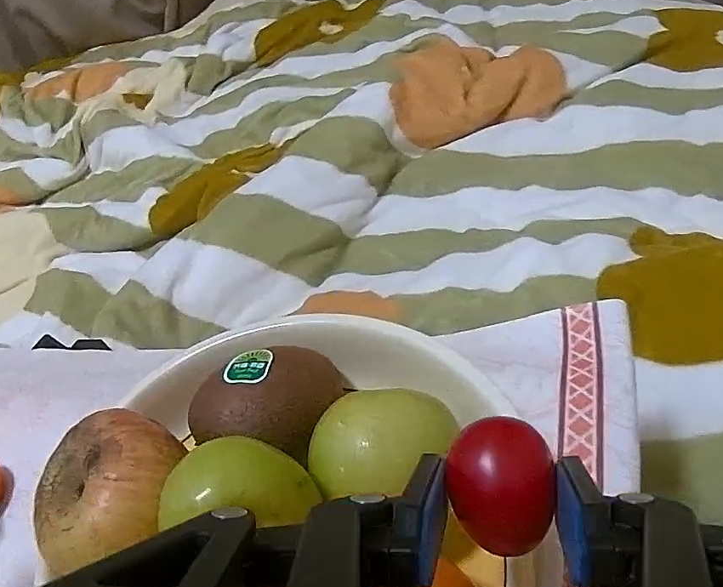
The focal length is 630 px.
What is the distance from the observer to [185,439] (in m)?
0.270

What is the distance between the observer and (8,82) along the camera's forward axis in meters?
1.038

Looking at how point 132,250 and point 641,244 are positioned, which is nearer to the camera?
point 641,244

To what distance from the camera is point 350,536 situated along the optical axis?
88mm

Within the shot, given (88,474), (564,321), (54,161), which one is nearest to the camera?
(88,474)

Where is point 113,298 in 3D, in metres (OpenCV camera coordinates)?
(-0.252, 0.003, 0.608)

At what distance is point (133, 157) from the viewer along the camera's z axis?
33.76 inches

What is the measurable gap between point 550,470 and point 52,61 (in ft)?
4.970

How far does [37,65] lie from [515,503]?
1555mm

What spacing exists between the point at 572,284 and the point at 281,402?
0.285 meters

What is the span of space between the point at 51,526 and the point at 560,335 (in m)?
0.228

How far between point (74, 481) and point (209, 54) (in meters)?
0.971

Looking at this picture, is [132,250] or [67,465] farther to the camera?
[132,250]

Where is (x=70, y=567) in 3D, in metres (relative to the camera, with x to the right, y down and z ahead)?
(-0.104, 0.089, 0.186)

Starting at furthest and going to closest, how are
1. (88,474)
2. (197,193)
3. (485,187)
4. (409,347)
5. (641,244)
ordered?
(197,193) → (485,187) → (641,244) → (409,347) → (88,474)

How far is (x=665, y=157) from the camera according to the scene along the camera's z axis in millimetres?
593

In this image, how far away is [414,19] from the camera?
947mm

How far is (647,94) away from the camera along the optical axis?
679 mm

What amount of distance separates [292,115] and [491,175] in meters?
0.304

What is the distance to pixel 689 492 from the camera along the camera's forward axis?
318 mm

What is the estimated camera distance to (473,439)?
13.3 centimetres

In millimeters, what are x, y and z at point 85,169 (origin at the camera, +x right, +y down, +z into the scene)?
(-444, -194, 928)

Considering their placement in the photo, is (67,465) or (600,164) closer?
(67,465)
